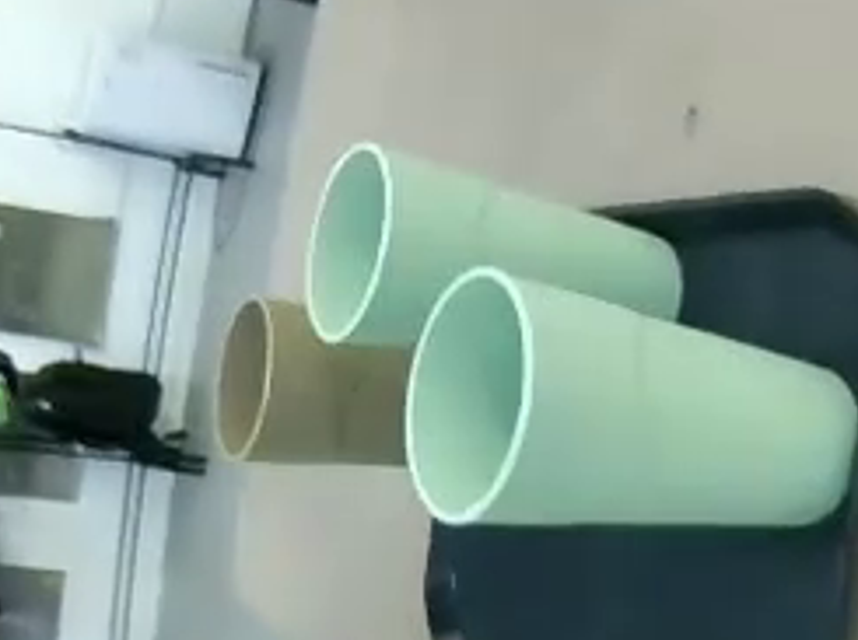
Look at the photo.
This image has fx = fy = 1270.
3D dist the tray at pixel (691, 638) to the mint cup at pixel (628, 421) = 177 millimetres
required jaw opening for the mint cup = 74 millimetres
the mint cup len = 172 millimetres
